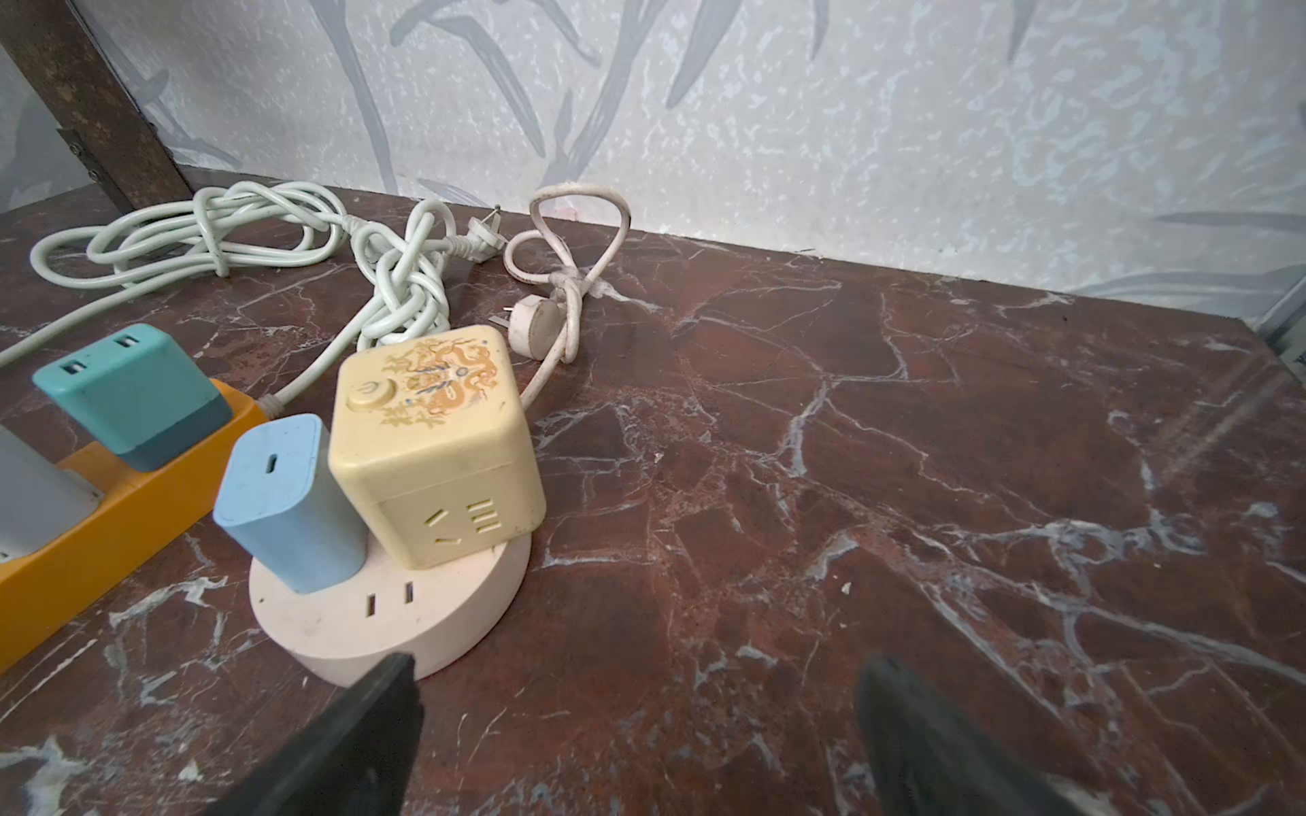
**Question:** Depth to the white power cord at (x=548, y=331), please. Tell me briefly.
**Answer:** Approximately 11.3in.

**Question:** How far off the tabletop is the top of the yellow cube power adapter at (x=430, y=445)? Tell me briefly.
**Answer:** It reaches 3.5in.

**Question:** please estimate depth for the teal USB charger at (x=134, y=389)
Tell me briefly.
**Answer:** It's roughly 7.4in from the lens.

